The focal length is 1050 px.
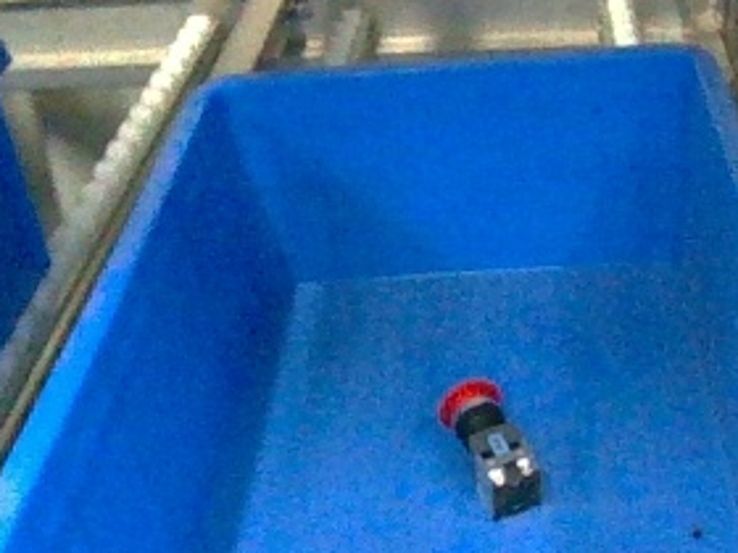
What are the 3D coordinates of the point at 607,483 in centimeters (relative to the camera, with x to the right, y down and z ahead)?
(13.4, 11.6, 57.1)

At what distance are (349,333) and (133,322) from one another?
0.232 meters

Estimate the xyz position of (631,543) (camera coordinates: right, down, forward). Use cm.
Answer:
(13.6, 13.9, 52.6)

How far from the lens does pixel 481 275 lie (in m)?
0.765

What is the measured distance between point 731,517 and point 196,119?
0.399 metres

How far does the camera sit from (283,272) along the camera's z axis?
77.1 centimetres

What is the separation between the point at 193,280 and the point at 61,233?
26.5 cm

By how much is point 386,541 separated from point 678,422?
186 millimetres

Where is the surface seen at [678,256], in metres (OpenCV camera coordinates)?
(0.219, -0.014, 0.727)

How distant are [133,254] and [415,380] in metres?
0.212

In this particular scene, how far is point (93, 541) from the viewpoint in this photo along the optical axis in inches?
17.57

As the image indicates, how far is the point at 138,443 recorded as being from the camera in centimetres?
51.0

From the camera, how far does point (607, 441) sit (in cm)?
59.9

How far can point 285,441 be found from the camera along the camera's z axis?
65.5cm

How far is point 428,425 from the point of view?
0.644 meters

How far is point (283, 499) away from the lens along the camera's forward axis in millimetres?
614

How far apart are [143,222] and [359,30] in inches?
25.06

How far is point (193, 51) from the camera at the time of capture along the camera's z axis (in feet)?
3.556
